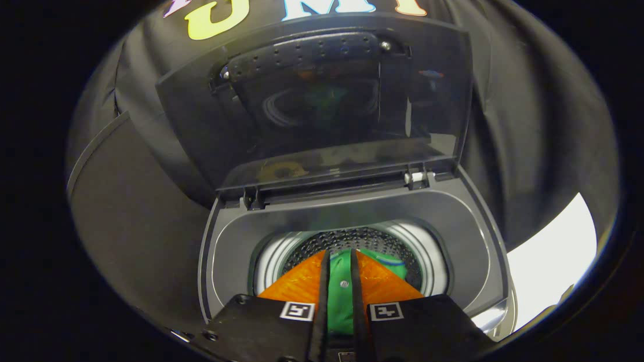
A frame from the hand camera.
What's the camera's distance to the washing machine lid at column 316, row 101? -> 16 cm
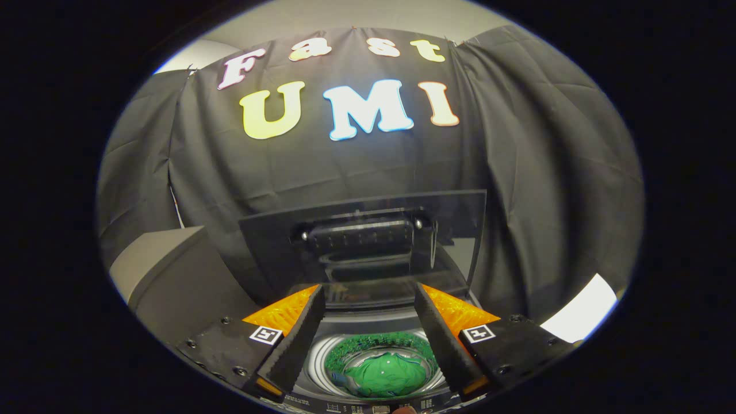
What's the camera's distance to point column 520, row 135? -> 56 cm
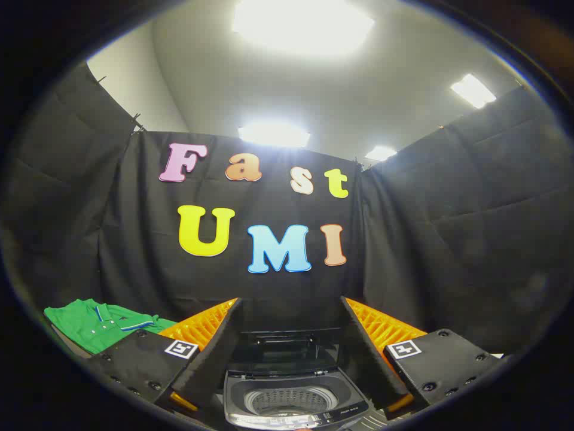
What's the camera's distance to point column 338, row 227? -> 125 cm
